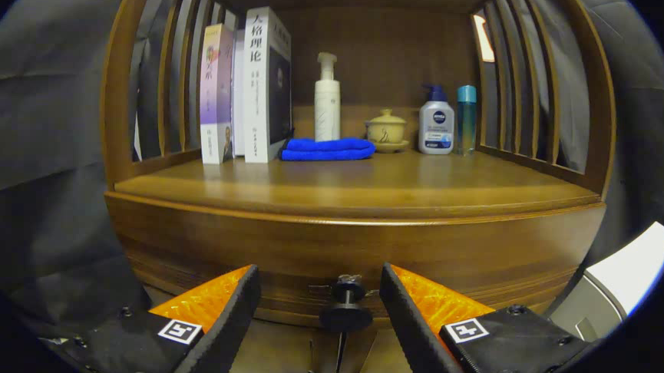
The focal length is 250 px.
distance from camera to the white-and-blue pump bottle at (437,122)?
That's 15.4 inches.
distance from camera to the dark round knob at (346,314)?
That's 5.1 inches.
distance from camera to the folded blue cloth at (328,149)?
That's 13.9 inches.
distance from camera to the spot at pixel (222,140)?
That's 13.0 inches.
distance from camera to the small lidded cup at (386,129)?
That's 15.8 inches.
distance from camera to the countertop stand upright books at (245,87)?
That's 12.0 inches.
